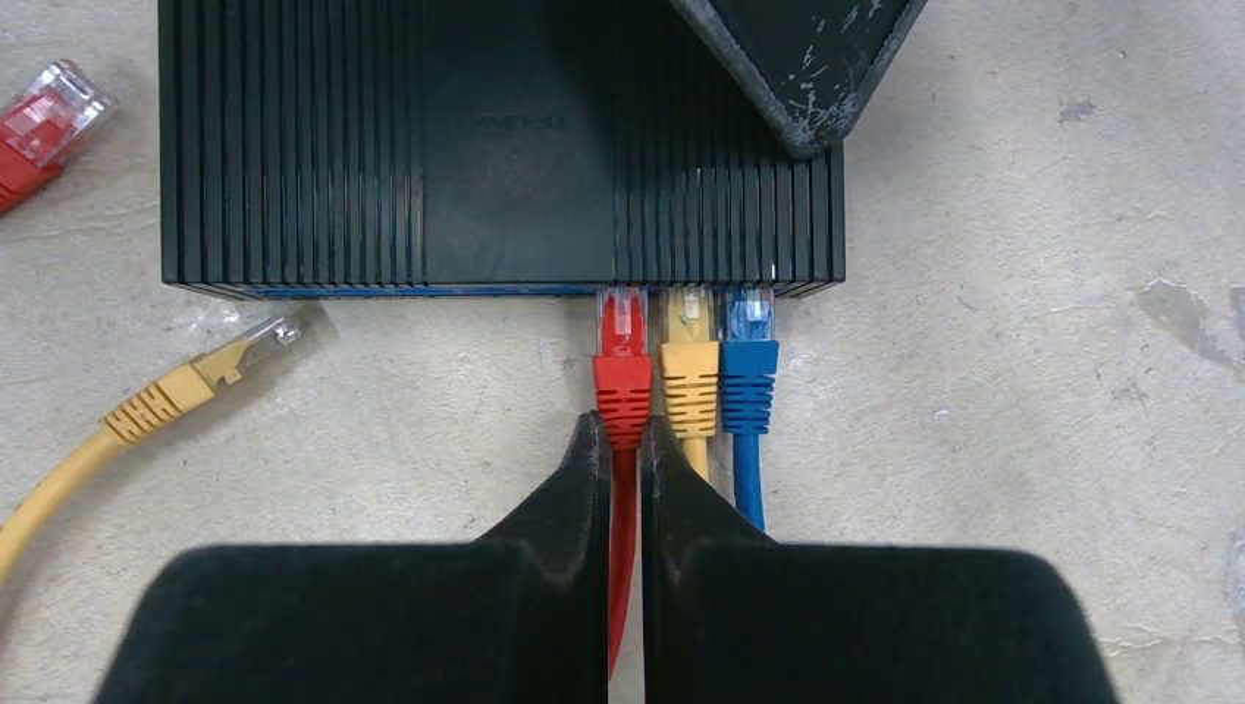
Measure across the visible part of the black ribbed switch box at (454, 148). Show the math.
Real size ≈ 13.7 cm
Edges: (162, 148), (840, 148)
Size in pixels = 840 − 162 = 678 px
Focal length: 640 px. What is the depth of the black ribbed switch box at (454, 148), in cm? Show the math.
Distance = focal length × real size / size in pixels = 640 × 13.7 / 678 = 12.9 cm
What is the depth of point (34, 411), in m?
0.145
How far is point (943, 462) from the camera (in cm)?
16.9
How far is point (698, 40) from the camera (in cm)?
13.3
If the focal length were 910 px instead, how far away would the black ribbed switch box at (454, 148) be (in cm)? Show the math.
Distance = focal length × real size / size in pixels = 910 × 13.7 / 678 = 18.4 cm
